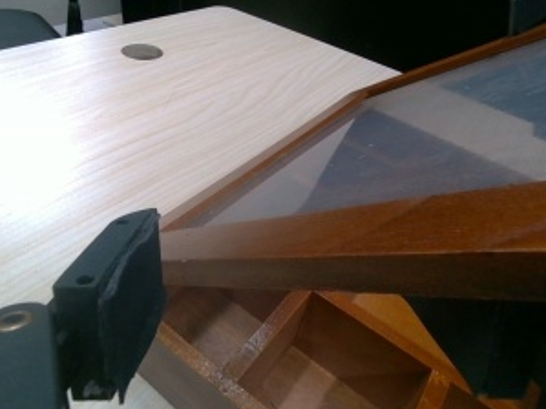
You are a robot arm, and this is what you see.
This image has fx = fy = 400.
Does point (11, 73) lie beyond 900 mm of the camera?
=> no
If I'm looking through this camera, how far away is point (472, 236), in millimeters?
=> 69 mm
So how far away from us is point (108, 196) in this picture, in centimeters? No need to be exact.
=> 28 cm
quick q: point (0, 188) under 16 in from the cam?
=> yes
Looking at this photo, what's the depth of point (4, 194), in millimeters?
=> 260 mm
